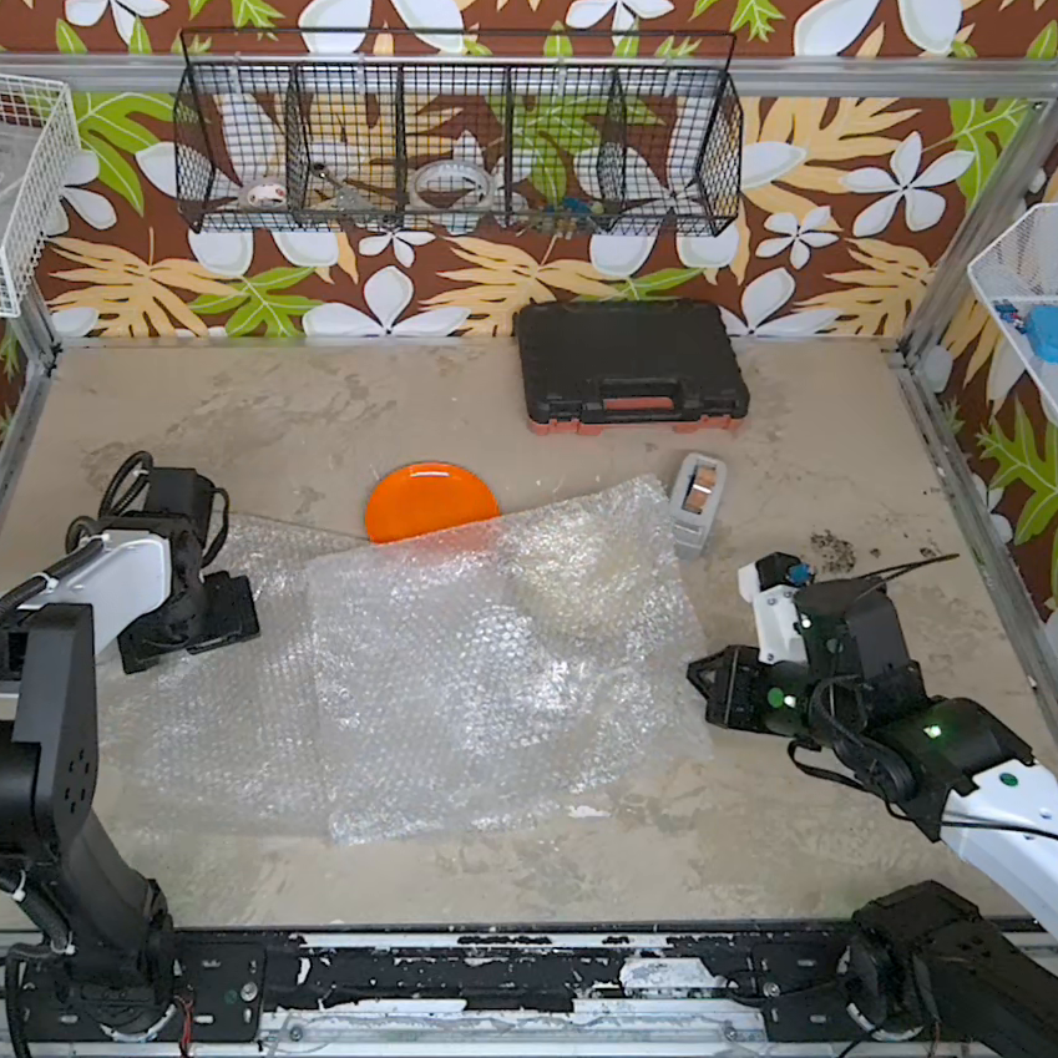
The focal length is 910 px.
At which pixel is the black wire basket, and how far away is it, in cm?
(297, 132), 98.3 cm
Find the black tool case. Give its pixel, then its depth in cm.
(596, 366), 120.8 cm
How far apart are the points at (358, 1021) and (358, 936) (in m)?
0.063
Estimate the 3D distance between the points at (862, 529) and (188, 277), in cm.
88.0
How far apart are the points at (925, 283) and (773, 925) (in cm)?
81.8
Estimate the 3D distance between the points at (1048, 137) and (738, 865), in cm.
83.6
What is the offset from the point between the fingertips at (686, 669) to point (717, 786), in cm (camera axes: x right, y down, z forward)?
3.8, 11.8, 2.9
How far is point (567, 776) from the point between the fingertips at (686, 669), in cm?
14.5
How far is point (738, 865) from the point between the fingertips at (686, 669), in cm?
18.0
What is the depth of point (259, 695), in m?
0.901
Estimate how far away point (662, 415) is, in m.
1.107
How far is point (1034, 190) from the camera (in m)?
1.037
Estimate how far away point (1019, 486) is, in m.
1.060
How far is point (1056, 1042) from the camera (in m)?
0.543
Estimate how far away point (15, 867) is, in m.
0.521
